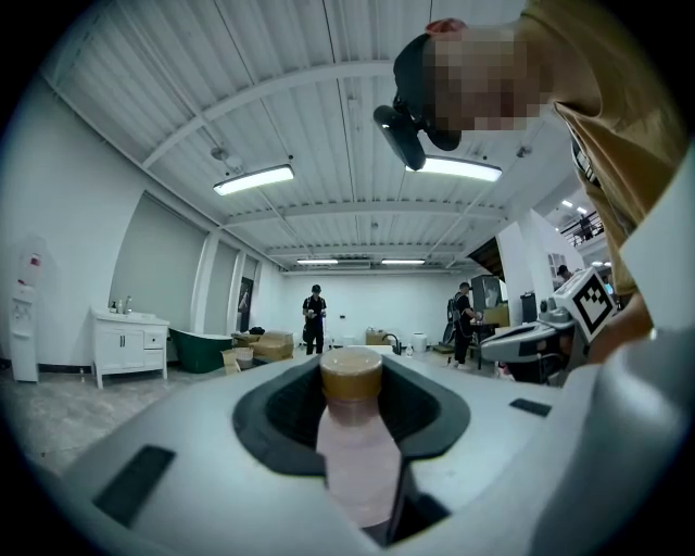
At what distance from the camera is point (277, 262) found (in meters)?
4.56

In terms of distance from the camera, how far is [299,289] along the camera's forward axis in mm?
4820

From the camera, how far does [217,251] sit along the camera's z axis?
9.585 feet

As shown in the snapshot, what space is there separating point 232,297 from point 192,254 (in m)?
1.28

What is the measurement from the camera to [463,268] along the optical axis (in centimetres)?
437.9

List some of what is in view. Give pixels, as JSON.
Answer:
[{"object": "bottle", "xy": [355, 456]}]

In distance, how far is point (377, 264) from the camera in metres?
4.60

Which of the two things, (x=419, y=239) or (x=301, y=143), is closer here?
(x=301, y=143)

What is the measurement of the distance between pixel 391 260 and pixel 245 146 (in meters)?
3.63

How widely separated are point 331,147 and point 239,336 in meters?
3.46

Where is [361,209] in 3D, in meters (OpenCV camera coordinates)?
(0.233, -1.024, 2.389)

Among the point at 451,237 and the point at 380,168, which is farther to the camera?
the point at 451,237

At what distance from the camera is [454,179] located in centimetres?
182.1

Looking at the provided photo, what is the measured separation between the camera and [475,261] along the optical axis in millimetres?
3844

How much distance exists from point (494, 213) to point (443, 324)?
10.911 feet

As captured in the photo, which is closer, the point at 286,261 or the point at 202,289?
the point at 202,289

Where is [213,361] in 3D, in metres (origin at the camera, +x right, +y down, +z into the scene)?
(-2.036, 1.310, 1.958)

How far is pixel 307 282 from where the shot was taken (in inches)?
190.03
